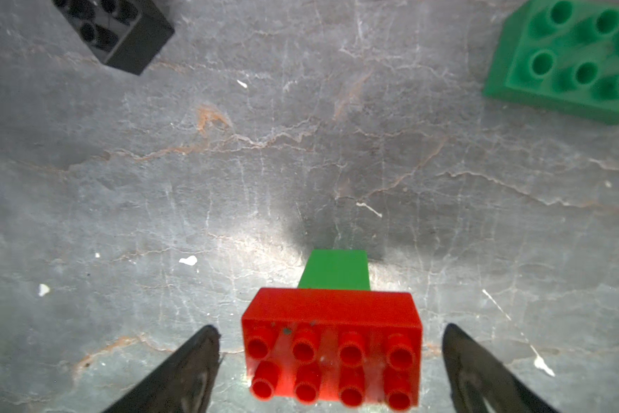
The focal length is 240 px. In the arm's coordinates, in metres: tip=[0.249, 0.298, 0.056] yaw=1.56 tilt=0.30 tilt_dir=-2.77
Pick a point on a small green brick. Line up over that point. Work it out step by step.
Small green brick: pixel (585, 58)
Spot straight below the gripper: (332, 335)
Offset right in the image ~ 0.092 m
Offset up in the image ~ 0.101 m
Image right, in the arm's axes = (cos(yaw), sin(yaw)) = (cos(1.56), sin(1.56)) = (0.011, 1.000)
Image up, in the arm's axes = (-sin(yaw), cos(yaw)) = (-1.000, 0.011)
Move = offset right * image right + offset up * image up = 0.092 * (0.011, 1.000) + 0.101 * (-1.000, 0.011) = (-0.100, 0.093) m
Target = tip + move = (0.249, 0.298) + (-0.100, 0.093) = (0.149, 0.391) m
Distance to move = sqrt((-0.100)**2 + 0.093**2) = 0.137 m
Lined up before the move (within 0.02 m)? 0.137 >= 0.02, so no
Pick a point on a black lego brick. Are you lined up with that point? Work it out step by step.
Black lego brick: pixel (118, 21)
Spot straight below the gripper: (332, 335)
Offset right in the image ~ -0.102 m
Offset up in the image ~ 0.121 m
Image right, in the arm's axes = (cos(yaw), sin(yaw)) = (cos(1.56), sin(1.56)) = (0.011, 1.000)
Image up, in the arm's axes = (-sin(yaw), cos(yaw)) = (-1.000, 0.011)
Move = offset right * image right + offset up * image up = -0.102 * (0.011, 1.000) + 0.121 * (-1.000, 0.011) = (-0.122, -0.101) m
Target = tip + move = (0.249, 0.298) + (-0.122, -0.101) = (0.127, 0.197) m
Distance to move = sqrt((-0.122)**2 + (-0.101)**2) = 0.158 m
Lined up (within 0.02 m)? 0.158 >= 0.02, so no
